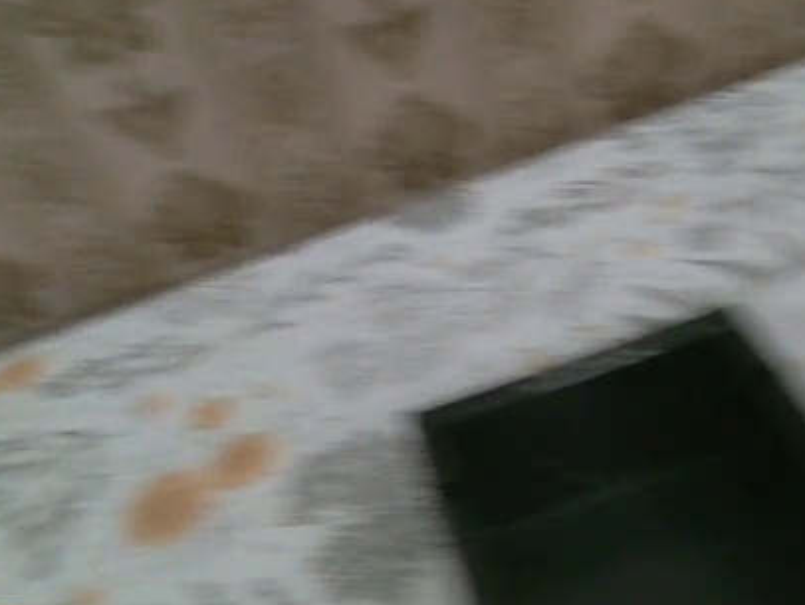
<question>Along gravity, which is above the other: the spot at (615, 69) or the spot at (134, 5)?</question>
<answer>the spot at (134, 5)</answer>
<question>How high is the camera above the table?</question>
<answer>11.1 in</answer>
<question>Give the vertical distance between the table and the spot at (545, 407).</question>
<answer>2.6 in</answer>
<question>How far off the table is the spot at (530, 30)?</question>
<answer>2.8 in</answer>
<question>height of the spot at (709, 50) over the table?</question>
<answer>0.9 in</answer>
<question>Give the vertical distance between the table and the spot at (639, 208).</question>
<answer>0.0 in</answer>
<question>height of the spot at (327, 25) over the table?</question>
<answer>4.3 in</answer>
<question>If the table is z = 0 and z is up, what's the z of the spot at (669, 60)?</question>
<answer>0.9 in</answer>
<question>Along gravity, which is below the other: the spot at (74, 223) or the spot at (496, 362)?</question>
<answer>the spot at (496, 362)</answer>
